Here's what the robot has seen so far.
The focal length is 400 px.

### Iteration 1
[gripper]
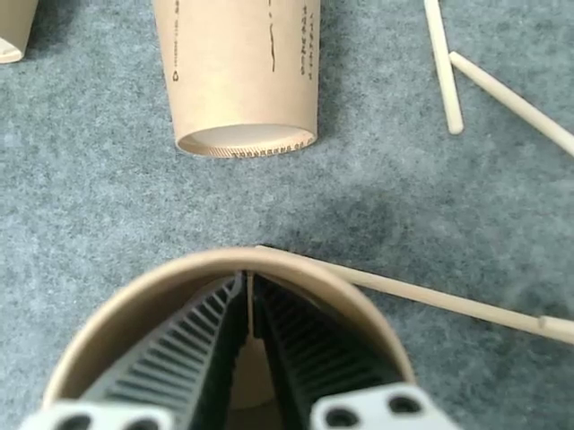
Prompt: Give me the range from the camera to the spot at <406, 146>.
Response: About 0.168m

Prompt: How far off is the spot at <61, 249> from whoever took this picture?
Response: About 0.183m


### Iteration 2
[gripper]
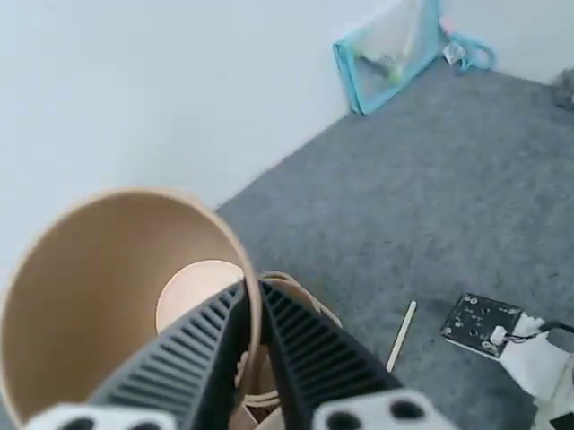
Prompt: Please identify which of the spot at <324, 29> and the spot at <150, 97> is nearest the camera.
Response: The spot at <150, 97>

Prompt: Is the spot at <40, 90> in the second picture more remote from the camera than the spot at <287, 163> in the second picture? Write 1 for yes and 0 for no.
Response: 0

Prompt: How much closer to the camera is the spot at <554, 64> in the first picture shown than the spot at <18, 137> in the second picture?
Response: 0.220m

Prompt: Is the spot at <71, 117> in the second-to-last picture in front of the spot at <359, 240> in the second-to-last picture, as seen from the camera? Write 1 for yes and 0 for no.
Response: 0

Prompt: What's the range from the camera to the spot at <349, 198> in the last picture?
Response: About 0.490m

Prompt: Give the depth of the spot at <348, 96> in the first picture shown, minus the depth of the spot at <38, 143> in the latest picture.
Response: -0.224m

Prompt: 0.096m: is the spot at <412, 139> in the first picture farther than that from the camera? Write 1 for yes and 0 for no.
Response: 1

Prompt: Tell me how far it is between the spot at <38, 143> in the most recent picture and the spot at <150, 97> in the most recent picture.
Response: About 0.121m

